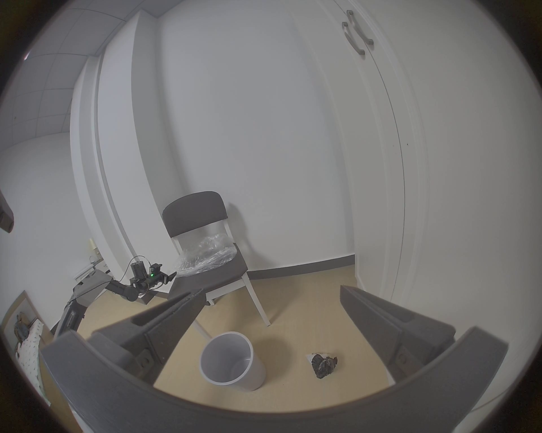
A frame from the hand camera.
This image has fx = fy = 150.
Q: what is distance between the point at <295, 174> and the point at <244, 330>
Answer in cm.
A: Roughly 98.3 centimetres
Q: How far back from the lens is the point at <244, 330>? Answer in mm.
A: Roughly 720 millimetres
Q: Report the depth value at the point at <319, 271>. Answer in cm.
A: Roughly 104.6 centimetres
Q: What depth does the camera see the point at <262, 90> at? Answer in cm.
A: Roughly 69.5 centimetres
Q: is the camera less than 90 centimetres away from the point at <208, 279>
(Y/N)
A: Y
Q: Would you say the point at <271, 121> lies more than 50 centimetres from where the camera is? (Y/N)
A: Y
